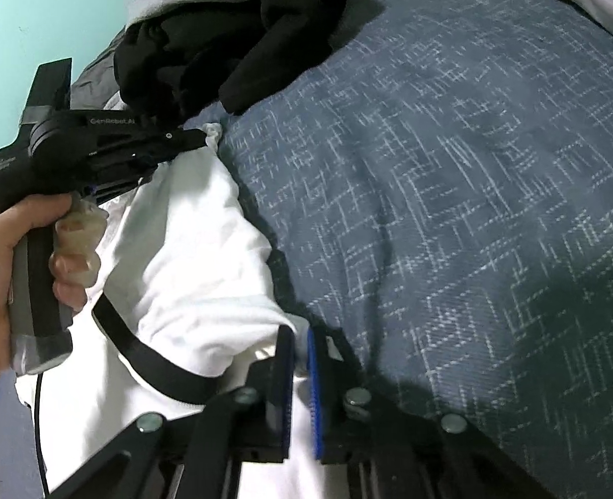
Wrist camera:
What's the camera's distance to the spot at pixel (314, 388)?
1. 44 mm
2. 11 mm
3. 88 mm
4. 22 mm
3
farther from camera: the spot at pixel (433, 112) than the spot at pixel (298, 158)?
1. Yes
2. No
2
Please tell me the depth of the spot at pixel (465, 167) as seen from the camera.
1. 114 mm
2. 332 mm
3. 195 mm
1
